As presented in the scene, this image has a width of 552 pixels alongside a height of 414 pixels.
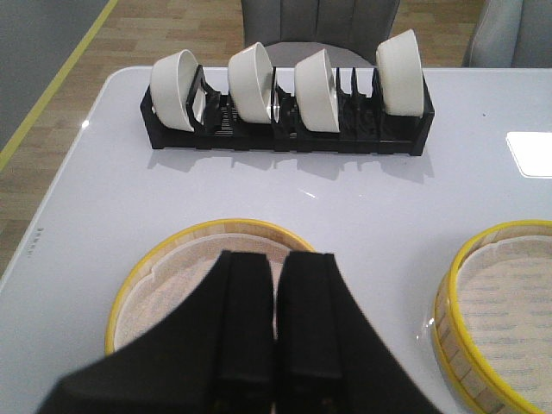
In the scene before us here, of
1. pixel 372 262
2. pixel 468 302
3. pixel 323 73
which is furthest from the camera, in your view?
pixel 323 73

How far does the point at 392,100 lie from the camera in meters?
0.58

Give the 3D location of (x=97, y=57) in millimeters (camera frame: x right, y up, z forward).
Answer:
(-1018, 739, 2414)

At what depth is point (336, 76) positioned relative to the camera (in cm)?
68.9

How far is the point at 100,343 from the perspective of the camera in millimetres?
447

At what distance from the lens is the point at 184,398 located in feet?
0.20

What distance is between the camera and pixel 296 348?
0.253 ft

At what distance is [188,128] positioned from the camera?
2.030 ft

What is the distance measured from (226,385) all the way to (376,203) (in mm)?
514

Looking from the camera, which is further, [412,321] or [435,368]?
[412,321]

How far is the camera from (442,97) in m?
0.72

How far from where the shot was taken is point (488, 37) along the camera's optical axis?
80.5 cm

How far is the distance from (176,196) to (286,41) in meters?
1.02

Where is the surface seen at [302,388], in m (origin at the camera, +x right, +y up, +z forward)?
(0.004, -0.034, 0.072)

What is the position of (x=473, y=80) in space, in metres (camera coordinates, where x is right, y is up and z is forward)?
(0.345, 0.187, 0.745)

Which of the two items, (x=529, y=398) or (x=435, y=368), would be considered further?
(x=435, y=368)

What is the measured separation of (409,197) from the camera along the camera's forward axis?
1.875 ft

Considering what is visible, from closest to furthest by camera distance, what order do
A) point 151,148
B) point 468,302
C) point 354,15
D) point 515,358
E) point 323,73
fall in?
point 515,358, point 468,302, point 323,73, point 151,148, point 354,15

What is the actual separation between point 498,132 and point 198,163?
0.46 m

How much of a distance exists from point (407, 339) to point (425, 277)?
81mm

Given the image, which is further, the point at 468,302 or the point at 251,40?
the point at 251,40

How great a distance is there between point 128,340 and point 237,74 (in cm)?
36.1

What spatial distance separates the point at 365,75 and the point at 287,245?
16.64 inches
